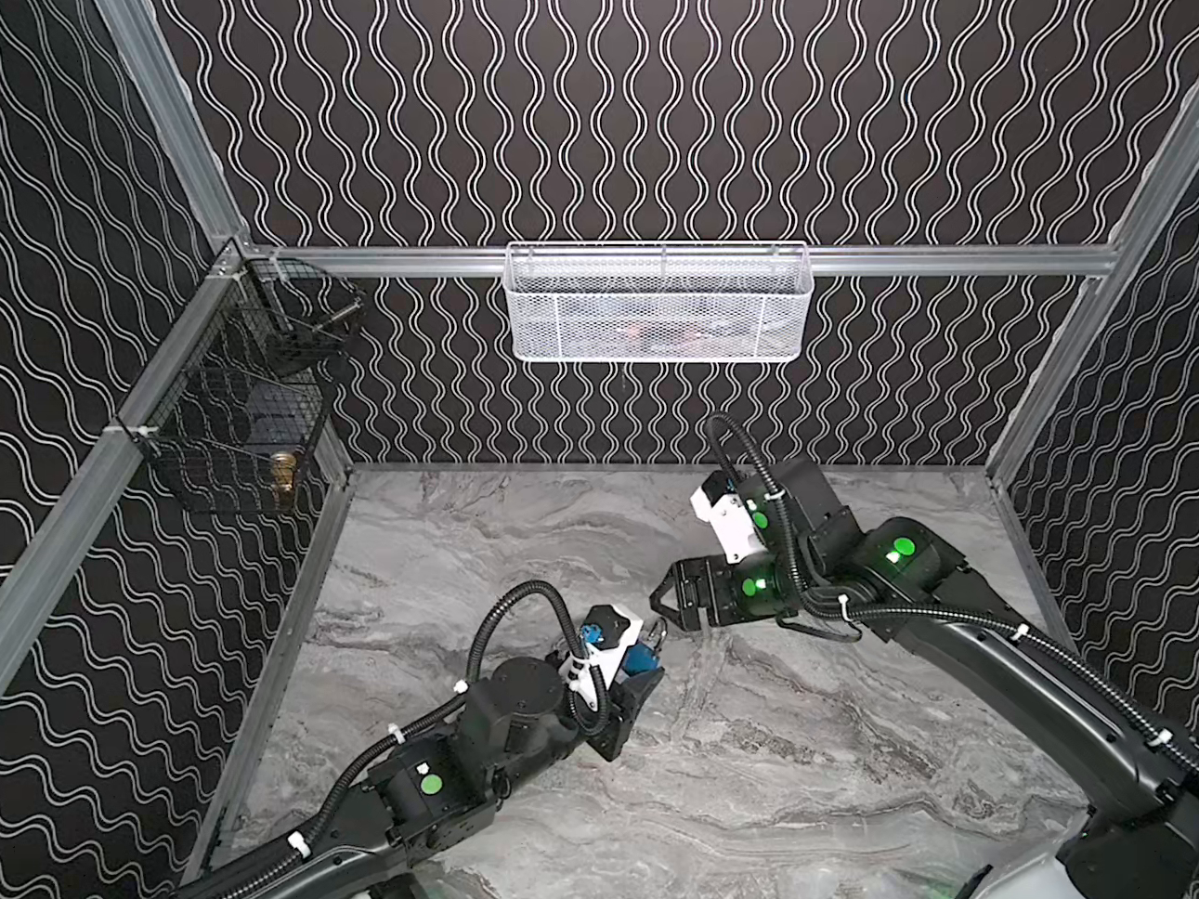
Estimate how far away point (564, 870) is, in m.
0.820
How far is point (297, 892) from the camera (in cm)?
46.7
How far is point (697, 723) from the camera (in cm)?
93.2
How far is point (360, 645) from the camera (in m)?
0.998
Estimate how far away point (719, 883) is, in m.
0.810
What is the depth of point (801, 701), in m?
0.952
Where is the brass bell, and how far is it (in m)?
(281, 462), 0.821 m
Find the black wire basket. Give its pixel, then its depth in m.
(228, 426), 0.942 m
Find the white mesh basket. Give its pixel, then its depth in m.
(758, 316), 0.883 m
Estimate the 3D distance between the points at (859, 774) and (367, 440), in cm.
95.4
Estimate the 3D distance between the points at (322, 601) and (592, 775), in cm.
49.9
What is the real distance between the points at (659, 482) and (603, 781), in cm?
52.9
